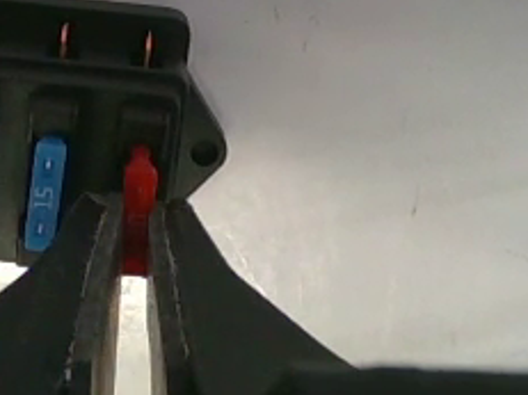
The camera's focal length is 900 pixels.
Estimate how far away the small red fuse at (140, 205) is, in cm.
15.5
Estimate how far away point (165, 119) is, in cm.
15.4
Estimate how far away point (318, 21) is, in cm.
17.7
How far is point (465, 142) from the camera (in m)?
0.187
